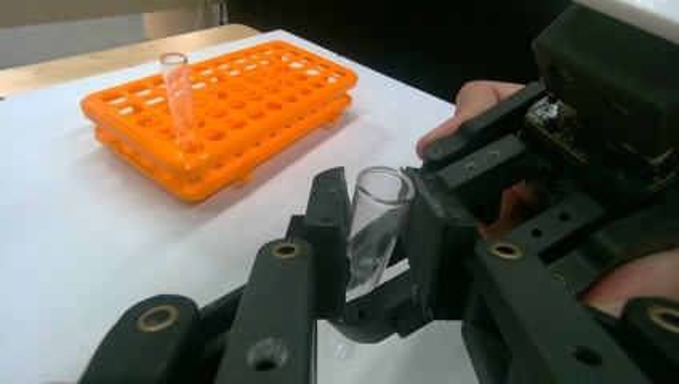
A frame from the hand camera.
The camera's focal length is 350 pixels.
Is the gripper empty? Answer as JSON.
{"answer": "no"}

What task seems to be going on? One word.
Grasping

Measure how far the spot at pixel (34, 360) and the spot at pixel (287, 184) are from each other. Answer in centimeters.
~20 centimeters

quick q: the orange rack at pixel (265, 88) farther from cam than the spot at pixel (52, 338)?
Yes

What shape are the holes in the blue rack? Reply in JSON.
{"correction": "The rack is orange, not blue", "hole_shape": "round"}

Between the spot at pixel (85, 74) and the orange rack at pixel (265, 88), what's the distance? Answer in centimeters.
Around 26 centimeters, point to point.

